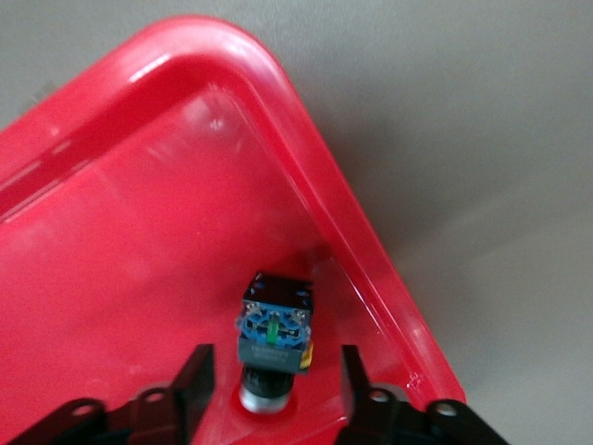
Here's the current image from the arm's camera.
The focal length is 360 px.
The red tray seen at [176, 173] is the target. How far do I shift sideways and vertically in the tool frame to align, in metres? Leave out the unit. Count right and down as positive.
(-0.052, -0.087)

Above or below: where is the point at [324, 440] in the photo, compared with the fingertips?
below

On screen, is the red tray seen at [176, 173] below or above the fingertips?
above

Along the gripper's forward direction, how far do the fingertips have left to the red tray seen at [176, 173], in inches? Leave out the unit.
1.0

